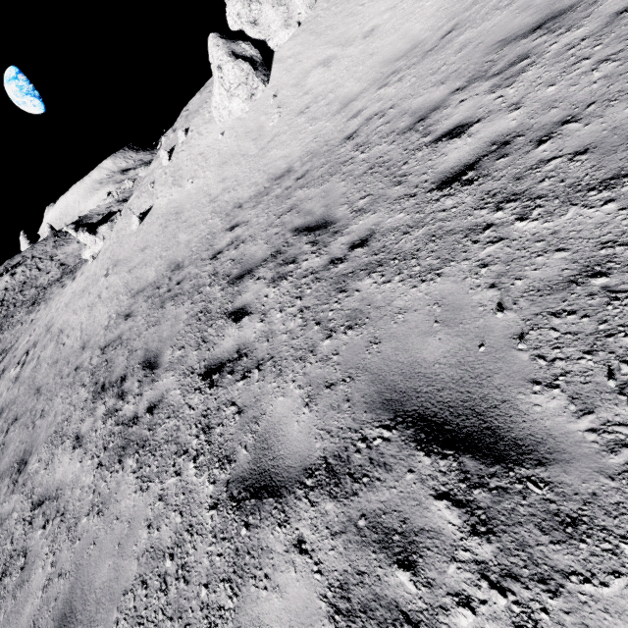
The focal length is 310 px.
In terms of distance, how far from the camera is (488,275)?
261 cm

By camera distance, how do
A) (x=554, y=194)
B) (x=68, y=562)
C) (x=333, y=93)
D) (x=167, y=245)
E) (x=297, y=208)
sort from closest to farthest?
(x=554, y=194) < (x=68, y=562) < (x=297, y=208) < (x=333, y=93) < (x=167, y=245)

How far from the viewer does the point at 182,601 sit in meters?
2.56

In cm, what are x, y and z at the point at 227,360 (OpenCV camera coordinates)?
(-126, 68, 455)

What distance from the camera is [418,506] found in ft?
6.16

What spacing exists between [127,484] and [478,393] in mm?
4455

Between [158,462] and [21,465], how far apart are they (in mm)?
5659

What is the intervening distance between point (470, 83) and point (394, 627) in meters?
6.33

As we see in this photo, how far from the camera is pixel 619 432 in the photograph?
5.01 ft

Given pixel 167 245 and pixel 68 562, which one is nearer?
pixel 68 562

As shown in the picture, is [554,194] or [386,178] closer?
[554,194]

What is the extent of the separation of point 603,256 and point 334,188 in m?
4.52

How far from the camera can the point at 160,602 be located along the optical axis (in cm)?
268

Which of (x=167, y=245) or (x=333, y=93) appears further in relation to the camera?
(x=167, y=245)

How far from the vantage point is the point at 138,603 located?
2.81 meters

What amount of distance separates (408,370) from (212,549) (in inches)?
88.9

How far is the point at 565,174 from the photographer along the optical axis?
2.71m

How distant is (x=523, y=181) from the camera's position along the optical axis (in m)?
3.00

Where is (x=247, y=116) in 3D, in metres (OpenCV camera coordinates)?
(-2.66, -7.95, 12.62)

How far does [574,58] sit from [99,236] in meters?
27.0

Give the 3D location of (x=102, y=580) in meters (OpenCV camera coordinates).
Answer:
(-2.21, 2.79, 3.28)

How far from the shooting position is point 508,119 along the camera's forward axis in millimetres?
3717

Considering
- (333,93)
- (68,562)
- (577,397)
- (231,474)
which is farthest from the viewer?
(333,93)
